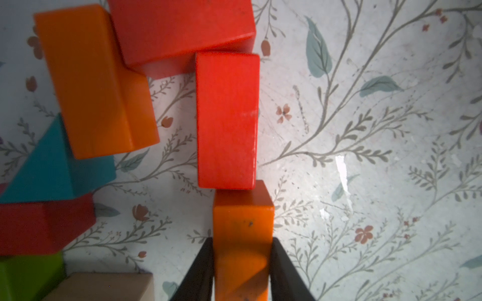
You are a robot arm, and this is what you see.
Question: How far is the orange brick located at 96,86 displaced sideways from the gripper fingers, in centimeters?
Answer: Estimate: 6.4 centimeters left.

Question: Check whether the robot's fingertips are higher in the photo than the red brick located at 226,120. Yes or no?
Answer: No.

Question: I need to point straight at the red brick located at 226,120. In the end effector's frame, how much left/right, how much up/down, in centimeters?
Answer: You'd move 0.7 centimeters left and 6.4 centimeters up.

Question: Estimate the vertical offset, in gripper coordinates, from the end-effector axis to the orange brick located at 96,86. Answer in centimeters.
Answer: Shift 7.8 centimeters up.

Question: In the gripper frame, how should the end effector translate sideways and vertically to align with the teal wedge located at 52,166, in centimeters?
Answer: Move 9.0 centimeters left and 4.5 centimeters up.

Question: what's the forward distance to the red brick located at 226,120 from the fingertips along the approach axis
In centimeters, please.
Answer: 1.4 centimeters forward.

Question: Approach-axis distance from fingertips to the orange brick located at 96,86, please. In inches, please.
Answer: 0.6 inches.

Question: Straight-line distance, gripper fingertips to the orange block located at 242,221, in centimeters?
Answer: approx 2.4 centimeters

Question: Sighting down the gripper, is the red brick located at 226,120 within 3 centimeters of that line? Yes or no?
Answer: no

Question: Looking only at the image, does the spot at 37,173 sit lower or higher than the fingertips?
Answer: In the image, the spot at 37,173 appears higher than the fingertips.

